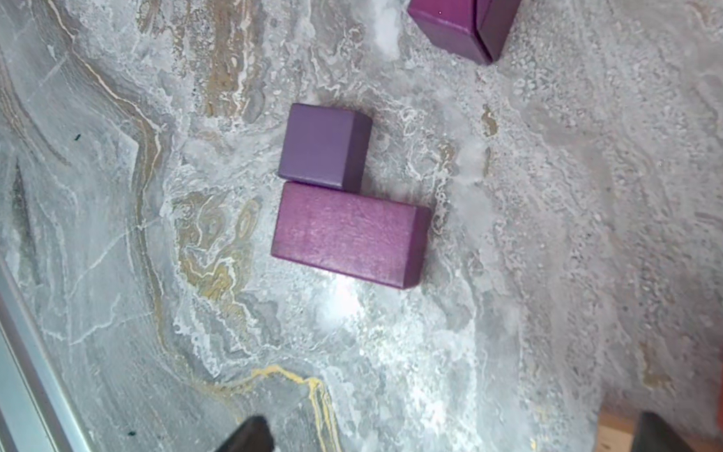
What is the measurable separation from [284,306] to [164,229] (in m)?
0.075

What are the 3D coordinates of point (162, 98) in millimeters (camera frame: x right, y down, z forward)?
(-96, -61, 251)

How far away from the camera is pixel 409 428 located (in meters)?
0.184

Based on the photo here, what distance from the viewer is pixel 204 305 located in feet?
0.759

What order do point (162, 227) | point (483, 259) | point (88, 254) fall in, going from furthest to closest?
point (88, 254), point (162, 227), point (483, 259)

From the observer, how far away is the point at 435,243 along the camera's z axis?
181mm

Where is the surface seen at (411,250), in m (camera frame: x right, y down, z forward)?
(0.020, 0.008, 0.173)

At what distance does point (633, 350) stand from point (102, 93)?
276 mm

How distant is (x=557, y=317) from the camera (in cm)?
15.9

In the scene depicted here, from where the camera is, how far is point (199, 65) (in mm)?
241

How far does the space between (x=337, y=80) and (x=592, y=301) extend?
0.133 metres

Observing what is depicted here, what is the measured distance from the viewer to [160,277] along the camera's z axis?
24.4cm

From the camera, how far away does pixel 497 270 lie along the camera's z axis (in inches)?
6.69

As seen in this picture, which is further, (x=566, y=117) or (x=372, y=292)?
(x=372, y=292)

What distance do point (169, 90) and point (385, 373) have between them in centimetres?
16.7

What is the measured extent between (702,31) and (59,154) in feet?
1.017

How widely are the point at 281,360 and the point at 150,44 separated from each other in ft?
0.539

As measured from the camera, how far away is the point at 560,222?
6.28 inches

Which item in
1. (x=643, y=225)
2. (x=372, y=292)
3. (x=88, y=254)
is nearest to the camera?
(x=643, y=225)

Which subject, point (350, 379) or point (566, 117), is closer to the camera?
point (566, 117)

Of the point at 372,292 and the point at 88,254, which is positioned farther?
the point at 88,254

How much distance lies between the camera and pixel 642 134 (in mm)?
147

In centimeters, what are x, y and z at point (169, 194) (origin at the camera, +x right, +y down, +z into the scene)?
(-8.8, -1.6, 24.5)
